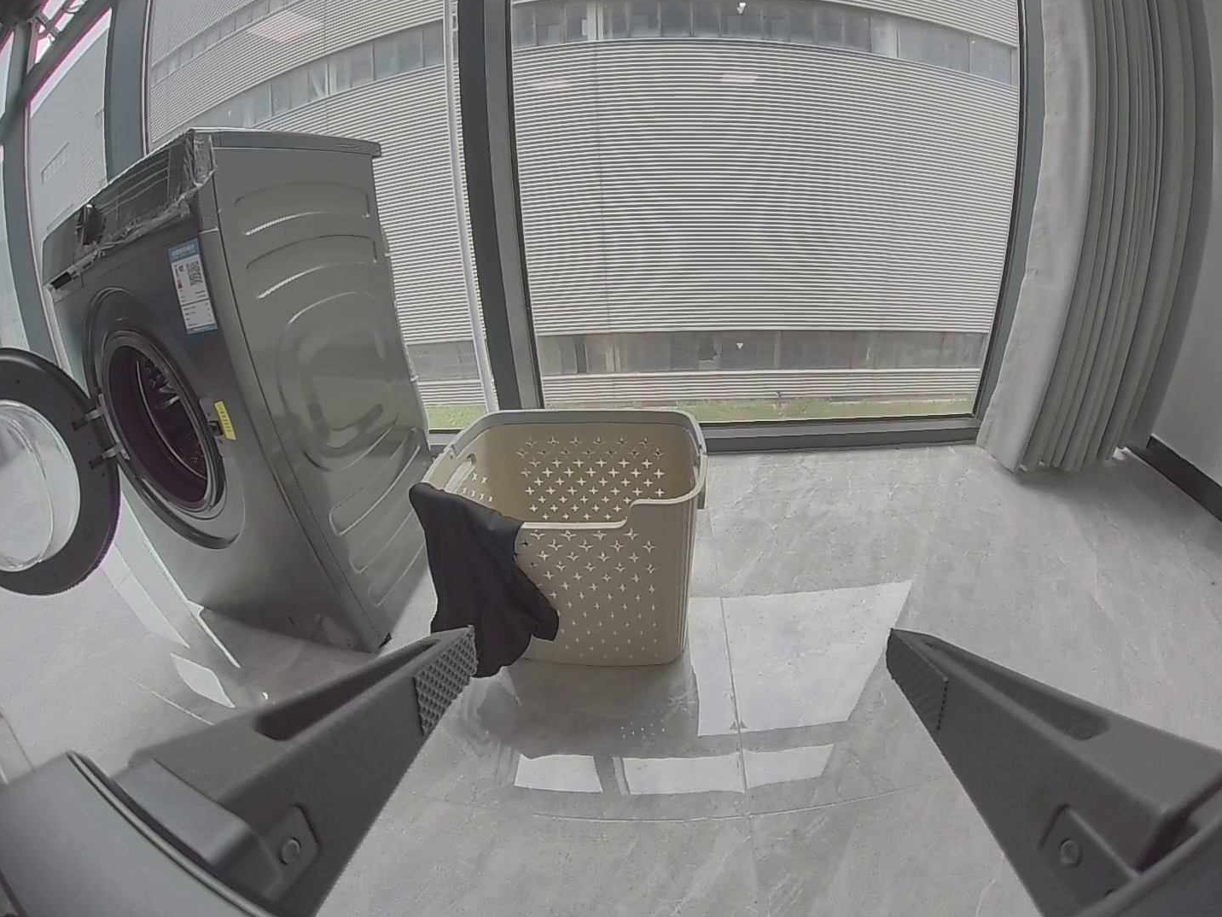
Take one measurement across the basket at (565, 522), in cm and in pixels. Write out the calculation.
True span ≈ 41.9 cm
Edge pixels: (563, 662), (567, 410)
Span in the image = sqrt((567 - 563)^2 + (662 - 410)^2) = 252 px
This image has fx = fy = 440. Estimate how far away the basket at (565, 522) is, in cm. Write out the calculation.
Depth = focal length * true span / span in the image = 440 * 41.9 / 252 = 73.2 cm
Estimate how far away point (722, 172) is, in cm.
104.6
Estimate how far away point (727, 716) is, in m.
0.58
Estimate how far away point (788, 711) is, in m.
0.58
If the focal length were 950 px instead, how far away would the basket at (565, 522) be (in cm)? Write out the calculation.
Depth = focal length * true span / span in the image = 950 * 41.9 / 252 = 158.0 cm
